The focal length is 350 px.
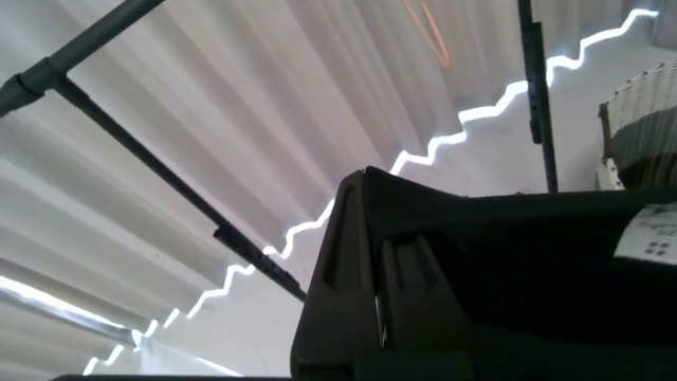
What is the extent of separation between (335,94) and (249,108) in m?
0.306

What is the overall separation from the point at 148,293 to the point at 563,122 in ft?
6.092

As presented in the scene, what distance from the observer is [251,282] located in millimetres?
1569

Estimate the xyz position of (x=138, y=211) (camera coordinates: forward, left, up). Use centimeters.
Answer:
(126.2, 72.4, -7.5)

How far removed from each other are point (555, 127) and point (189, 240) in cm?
152.6

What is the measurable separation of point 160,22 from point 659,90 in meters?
1.265

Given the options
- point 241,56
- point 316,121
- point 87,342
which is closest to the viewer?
point 241,56

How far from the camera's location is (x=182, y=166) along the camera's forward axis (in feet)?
3.952

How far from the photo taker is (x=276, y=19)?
3.349ft

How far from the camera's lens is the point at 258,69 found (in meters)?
1.092

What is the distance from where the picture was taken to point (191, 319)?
159.3 cm

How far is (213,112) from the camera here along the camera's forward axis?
1.130 meters

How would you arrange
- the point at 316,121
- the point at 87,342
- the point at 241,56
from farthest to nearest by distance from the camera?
the point at 87,342
the point at 316,121
the point at 241,56

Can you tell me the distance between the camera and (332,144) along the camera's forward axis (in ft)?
4.445

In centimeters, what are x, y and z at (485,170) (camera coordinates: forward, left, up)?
(137.5, -60.0, 7.9)

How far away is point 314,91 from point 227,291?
3.273 feet

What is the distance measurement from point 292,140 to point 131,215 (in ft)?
2.143

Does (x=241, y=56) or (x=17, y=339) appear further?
(x=17, y=339)

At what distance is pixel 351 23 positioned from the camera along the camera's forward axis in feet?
3.600

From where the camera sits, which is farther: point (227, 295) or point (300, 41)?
point (227, 295)

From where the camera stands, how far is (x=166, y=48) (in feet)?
3.190

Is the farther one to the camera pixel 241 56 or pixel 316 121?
pixel 316 121

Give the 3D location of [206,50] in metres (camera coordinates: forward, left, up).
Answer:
(1.013, 0.378, 0.415)
